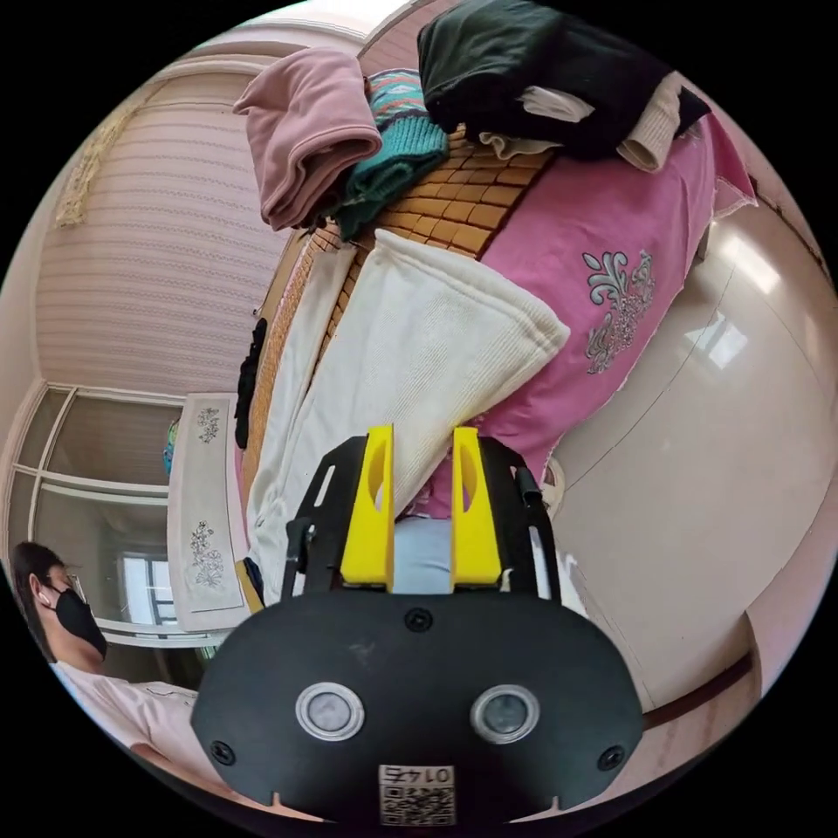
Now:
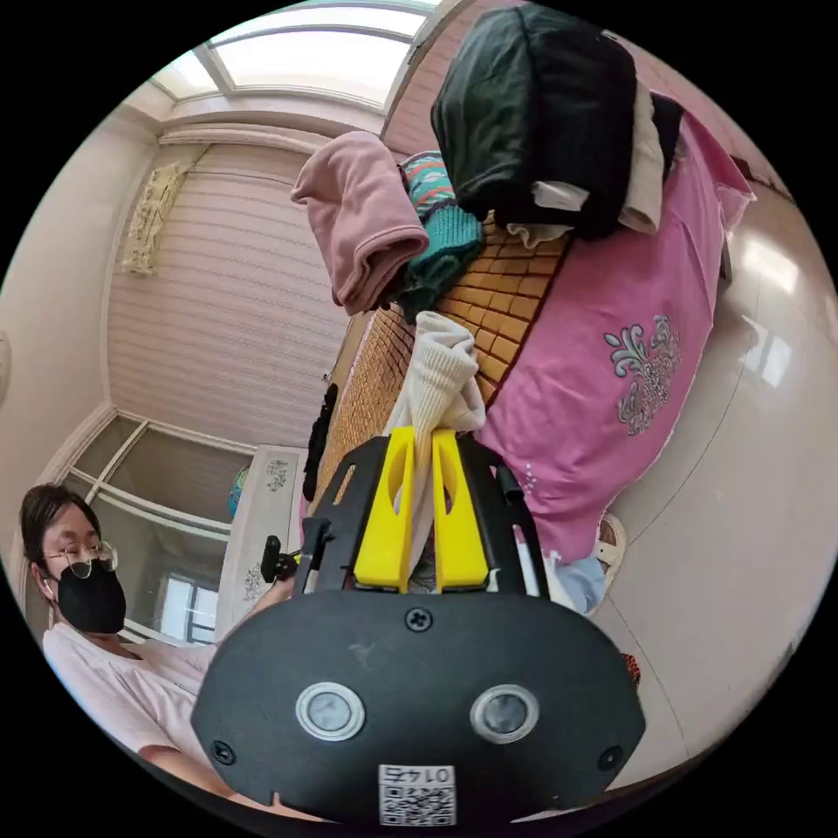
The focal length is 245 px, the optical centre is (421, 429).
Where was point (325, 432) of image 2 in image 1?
[254, 373]
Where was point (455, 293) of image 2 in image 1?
[403, 205]
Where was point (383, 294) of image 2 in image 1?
[318, 206]
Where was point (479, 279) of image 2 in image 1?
[435, 189]
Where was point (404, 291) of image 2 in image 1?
[343, 205]
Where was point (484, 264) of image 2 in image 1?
[442, 175]
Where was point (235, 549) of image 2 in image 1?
[175, 512]
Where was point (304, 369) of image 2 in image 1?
[232, 305]
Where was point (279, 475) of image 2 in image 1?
[211, 424]
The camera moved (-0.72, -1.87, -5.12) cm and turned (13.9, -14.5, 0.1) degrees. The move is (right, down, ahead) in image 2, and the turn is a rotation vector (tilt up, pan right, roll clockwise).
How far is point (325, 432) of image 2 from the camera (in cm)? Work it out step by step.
Match in image 1: (254, 373)
Lens distortion: too large to triangulate
Depth by eye ~ 160.5 cm
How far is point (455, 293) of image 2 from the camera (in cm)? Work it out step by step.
Match in image 1: (403, 205)
Lens distortion: too large to triangulate
Depth by eye ~ 40.7 cm
